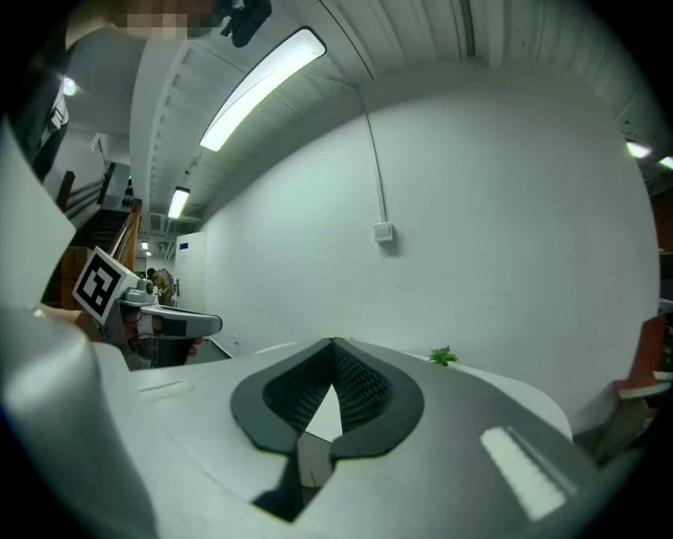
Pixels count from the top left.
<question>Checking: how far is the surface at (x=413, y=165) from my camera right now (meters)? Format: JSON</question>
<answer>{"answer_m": 0.680}</answer>
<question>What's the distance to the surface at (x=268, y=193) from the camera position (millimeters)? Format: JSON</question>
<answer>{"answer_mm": 1305}</answer>
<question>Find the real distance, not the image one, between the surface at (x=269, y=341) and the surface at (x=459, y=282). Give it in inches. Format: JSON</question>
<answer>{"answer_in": 56.2}</answer>
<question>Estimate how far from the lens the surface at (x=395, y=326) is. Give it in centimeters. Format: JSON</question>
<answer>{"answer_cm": 71.8}</answer>
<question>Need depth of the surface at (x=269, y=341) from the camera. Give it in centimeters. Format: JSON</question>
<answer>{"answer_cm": 125.0}</answer>
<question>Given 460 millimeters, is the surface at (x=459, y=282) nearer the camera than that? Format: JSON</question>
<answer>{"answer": false}</answer>
